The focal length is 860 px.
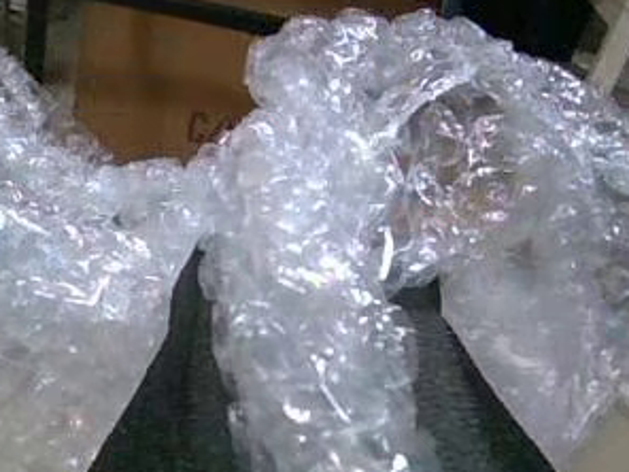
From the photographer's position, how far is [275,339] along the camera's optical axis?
0.231 feet

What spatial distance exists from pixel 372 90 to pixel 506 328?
3.6cm

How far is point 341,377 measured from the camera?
0.067 metres

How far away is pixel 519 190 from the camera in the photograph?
0.103m

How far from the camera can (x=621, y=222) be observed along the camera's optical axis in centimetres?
12.1

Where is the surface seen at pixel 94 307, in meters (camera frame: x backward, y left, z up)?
(-0.113, 0.029, -0.009)

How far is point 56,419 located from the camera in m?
0.120

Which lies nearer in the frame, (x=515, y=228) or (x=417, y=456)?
(x=417, y=456)

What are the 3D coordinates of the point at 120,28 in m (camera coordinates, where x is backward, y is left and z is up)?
(-1.174, 0.271, 0.289)

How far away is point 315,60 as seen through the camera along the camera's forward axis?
0.326 ft

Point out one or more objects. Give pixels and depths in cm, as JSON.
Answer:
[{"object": "bubble wrap", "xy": [190, 215], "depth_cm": 11.5}]

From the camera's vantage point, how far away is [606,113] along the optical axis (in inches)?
4.86

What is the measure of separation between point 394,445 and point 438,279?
0.033m

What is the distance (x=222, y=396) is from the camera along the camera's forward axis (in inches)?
2.71

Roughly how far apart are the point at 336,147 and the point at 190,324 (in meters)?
0.026

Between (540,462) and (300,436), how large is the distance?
18 millimetres
